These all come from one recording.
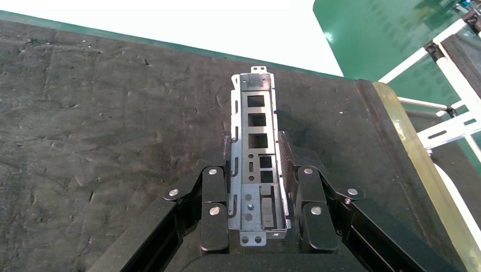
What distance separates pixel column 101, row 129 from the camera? about 15.4 cm
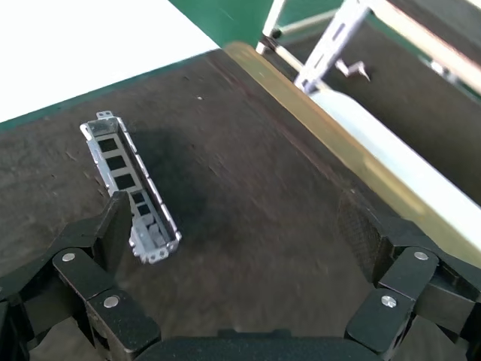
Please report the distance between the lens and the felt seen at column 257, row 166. about 32.1 cm
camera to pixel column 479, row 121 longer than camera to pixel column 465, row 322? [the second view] yes
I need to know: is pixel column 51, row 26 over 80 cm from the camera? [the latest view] no
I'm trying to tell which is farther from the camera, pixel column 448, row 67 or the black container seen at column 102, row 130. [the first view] pixel column 448, row 67
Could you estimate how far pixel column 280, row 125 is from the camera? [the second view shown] about 35.9 cm
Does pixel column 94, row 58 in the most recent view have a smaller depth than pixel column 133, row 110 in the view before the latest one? no
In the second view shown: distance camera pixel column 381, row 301 about 8.7 cm
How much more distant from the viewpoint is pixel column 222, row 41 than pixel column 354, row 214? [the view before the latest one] about 18.4 cm
